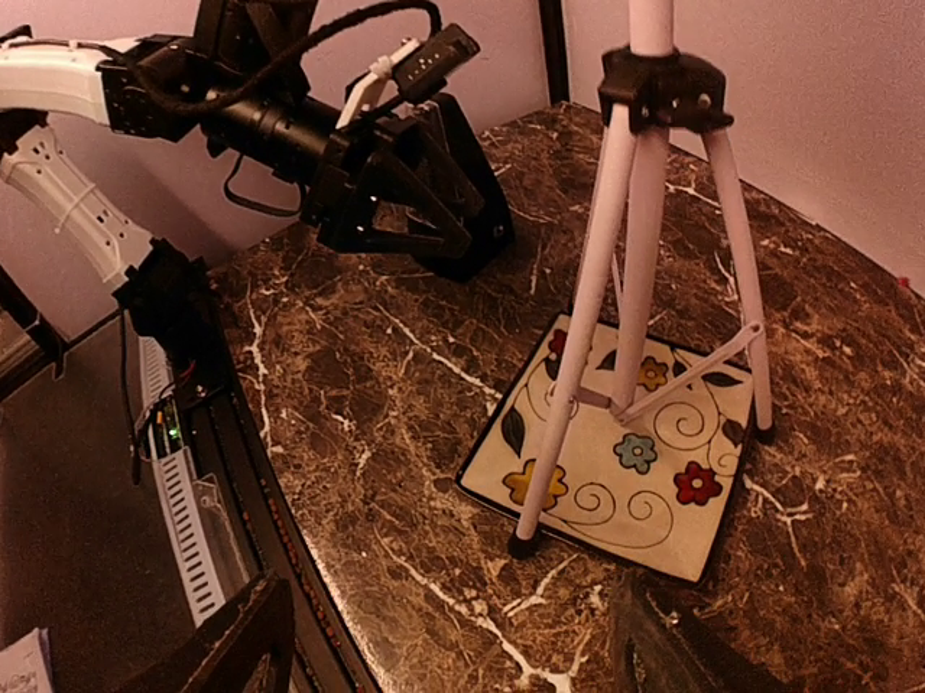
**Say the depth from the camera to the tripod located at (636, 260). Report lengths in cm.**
25.5

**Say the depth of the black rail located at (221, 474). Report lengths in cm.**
44.6

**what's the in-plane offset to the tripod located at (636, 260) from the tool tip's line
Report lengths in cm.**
10.1 right, 2.0 up

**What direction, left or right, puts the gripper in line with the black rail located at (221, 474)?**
left

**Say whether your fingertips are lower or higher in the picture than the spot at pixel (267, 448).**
lower

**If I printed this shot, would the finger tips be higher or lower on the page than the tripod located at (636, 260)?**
lower

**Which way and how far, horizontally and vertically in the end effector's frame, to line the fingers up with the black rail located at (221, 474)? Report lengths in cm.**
22.7 left, 21.8 down

